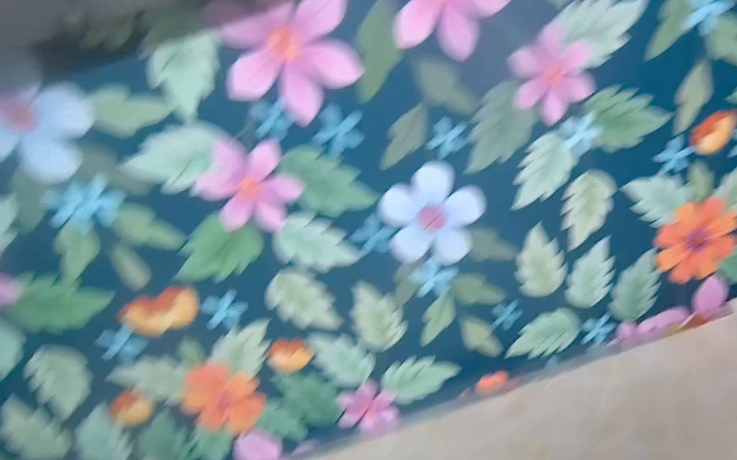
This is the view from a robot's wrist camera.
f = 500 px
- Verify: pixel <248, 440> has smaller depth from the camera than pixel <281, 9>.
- nope
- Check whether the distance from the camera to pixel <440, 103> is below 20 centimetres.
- nope
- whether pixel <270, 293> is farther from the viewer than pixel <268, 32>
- yep
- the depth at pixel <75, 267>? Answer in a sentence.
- The camera sees pixel <75, 267> at a depth of 50.1 centimetres.
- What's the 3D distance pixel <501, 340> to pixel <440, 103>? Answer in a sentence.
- Pixel <501, 340> and pixel <440, 103> sit about 22.9 centimetres from each other.
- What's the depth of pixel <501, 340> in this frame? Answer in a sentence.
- The distance from the camera to pixel <501, 340> is 49.6 centimetres.
